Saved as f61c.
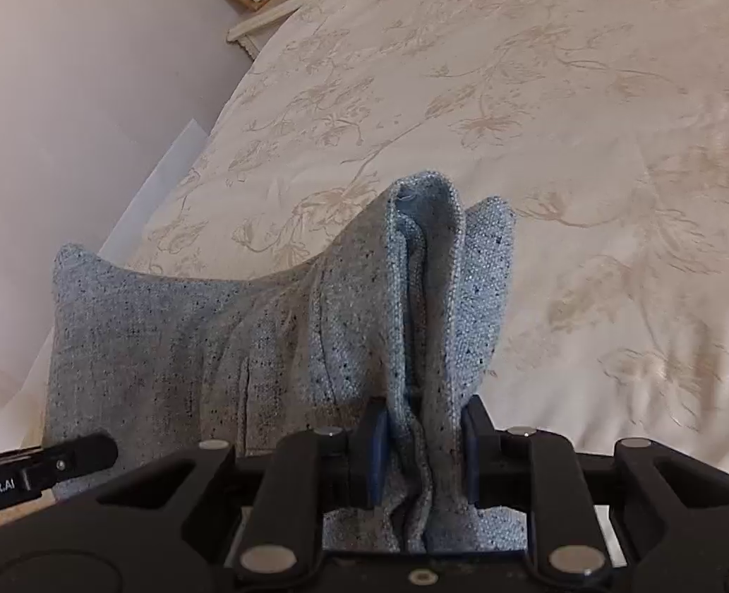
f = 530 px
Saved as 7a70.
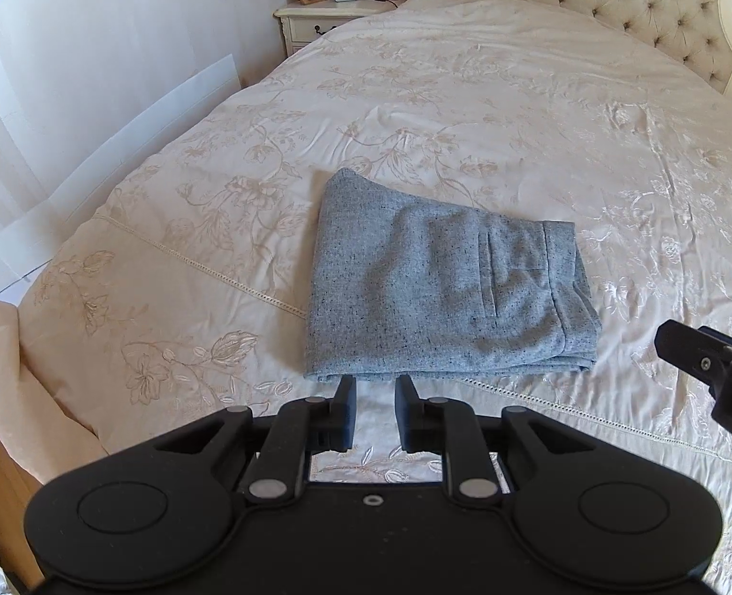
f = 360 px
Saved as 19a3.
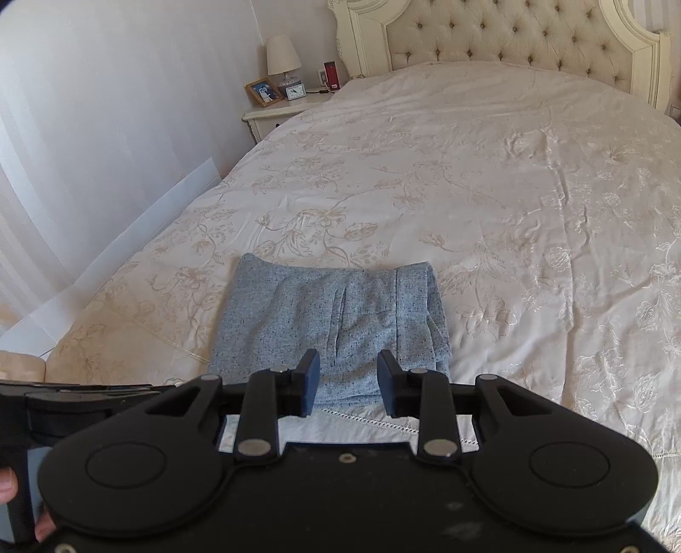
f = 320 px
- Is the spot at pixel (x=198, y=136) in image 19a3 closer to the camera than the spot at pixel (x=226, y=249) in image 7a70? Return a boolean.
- False
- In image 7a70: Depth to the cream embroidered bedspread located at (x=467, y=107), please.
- Approximately 23.1in
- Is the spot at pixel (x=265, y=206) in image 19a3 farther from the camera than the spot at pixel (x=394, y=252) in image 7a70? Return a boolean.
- True
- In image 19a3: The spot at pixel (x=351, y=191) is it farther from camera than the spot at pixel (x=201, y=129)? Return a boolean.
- False
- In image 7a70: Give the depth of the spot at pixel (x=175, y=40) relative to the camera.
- Approximately 38.8in
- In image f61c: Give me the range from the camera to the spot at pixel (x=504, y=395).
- Approximately 12.7in
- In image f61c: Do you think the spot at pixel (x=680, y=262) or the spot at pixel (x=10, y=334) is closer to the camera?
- The spot at pixel (x=680, y=262)
